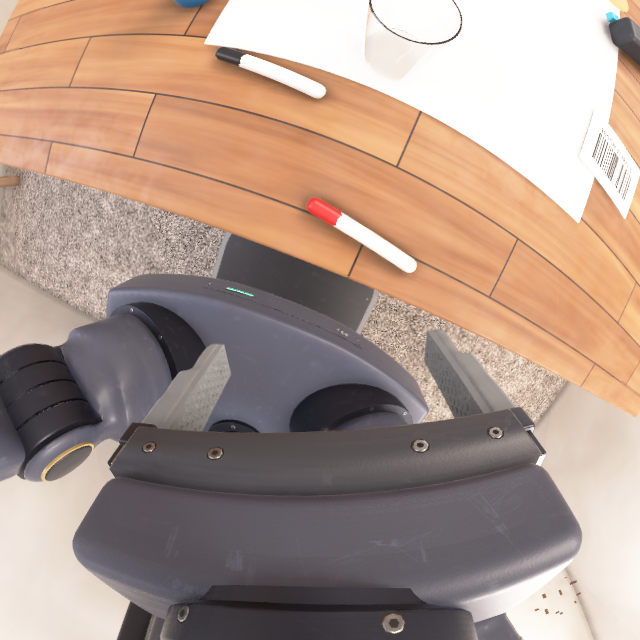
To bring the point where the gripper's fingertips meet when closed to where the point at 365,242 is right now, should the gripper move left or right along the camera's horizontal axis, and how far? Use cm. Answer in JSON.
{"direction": "right", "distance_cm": 4.2}

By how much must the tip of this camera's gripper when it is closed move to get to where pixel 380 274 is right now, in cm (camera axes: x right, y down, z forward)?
(6.2, -6.7, 15.3)

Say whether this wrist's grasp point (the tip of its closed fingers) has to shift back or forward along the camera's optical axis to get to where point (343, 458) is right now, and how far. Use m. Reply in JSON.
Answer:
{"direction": "back", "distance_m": 0.098}

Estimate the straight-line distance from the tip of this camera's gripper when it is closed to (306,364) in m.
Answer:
0.195

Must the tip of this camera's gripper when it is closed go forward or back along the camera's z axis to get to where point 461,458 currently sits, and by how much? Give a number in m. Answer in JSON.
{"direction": "back", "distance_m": 0.104}

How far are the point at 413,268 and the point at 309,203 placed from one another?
0.123m

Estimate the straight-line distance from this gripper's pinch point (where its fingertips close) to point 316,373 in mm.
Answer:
201

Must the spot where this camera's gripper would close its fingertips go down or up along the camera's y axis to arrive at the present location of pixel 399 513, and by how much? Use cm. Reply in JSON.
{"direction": "down", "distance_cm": 1.8}

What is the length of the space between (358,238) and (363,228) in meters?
0.011

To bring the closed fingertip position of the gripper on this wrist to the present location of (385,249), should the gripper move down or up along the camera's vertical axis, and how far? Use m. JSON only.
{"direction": "up", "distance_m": 0.089}

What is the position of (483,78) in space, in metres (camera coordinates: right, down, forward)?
(0.180, -0.266, 0.222)

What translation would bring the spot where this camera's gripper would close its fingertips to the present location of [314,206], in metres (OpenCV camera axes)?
(-0.008, -0.127, 0.113)

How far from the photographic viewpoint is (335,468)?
0.203ft

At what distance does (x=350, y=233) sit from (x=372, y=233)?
0.022m

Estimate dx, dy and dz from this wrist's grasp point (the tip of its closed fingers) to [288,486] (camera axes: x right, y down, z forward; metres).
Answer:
(-0.010, 0.017, -0.105)

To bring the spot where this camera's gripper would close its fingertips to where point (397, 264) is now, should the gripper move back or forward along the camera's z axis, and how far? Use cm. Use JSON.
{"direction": "forward", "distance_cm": 13.6}

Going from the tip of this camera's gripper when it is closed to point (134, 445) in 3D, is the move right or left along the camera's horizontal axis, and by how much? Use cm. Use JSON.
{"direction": "left", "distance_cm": 5.5}

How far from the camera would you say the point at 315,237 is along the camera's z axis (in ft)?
0.994

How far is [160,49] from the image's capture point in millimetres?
214

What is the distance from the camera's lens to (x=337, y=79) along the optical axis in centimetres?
23.8
